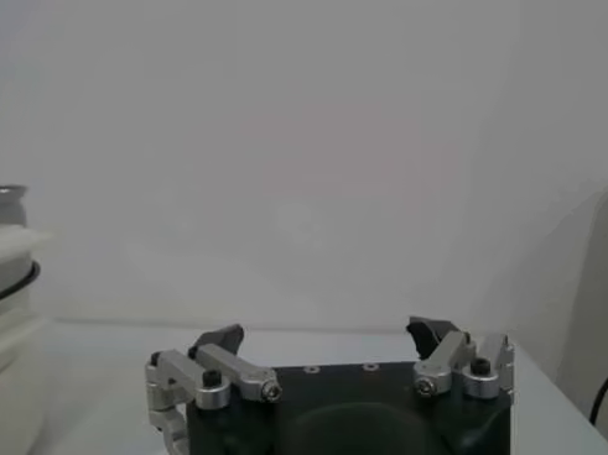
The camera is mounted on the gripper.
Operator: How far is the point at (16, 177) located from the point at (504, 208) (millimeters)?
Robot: About 683 mm.
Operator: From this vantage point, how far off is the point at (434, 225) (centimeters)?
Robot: About 54.2 cm.
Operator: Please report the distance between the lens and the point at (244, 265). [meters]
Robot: About 0.580 m.
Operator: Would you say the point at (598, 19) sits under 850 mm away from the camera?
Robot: Yes.
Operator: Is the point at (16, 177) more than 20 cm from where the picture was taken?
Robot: Yes.
